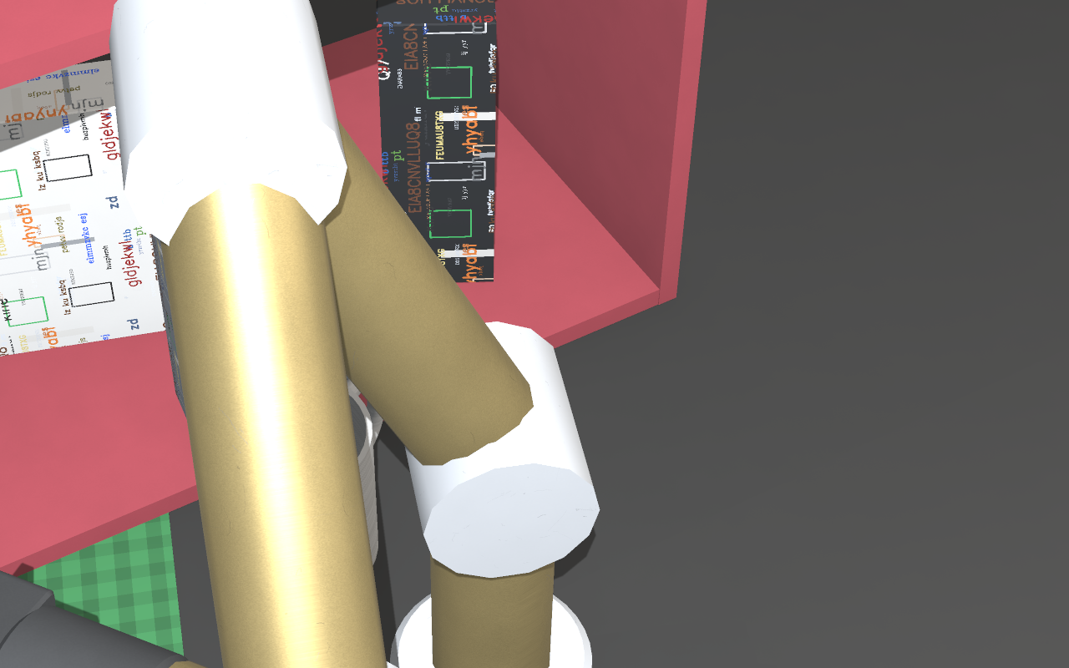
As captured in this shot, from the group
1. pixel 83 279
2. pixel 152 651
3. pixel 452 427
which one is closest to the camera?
pixel 152 651

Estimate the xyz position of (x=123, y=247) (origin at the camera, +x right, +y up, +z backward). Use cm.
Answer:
(-22.5, 4.7, -113.1)

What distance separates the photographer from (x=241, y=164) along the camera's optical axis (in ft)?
2.298

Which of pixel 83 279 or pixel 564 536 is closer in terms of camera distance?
pixel 564 536

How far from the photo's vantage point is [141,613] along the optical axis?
3.493 ft

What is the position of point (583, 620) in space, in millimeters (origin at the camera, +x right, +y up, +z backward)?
(25, -148, -1069)

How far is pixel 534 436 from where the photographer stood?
859mm

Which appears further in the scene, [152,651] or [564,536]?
[564,536]

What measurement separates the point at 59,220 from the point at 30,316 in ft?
0.237

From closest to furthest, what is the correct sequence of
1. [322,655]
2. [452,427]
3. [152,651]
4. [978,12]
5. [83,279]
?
[322,655] → [152,651] → [452,427] → [83,279] → [978,12]

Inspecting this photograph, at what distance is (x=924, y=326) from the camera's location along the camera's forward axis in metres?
1.220

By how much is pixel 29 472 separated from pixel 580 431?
30.1 centimetres

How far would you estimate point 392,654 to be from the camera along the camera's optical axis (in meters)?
1.014

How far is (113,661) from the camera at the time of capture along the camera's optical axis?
0.760 m

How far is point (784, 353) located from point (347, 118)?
323 mm

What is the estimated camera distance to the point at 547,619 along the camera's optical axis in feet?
3.188

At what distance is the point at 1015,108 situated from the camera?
1359 mm

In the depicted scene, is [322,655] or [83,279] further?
[83,279]

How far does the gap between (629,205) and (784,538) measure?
0.225 metres

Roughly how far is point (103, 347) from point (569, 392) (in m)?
0.266

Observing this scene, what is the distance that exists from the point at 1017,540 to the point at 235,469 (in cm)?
54.0

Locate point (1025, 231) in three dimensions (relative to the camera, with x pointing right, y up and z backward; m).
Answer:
(0.303, 0.063, -1.278)

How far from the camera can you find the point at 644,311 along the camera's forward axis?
1223 mm
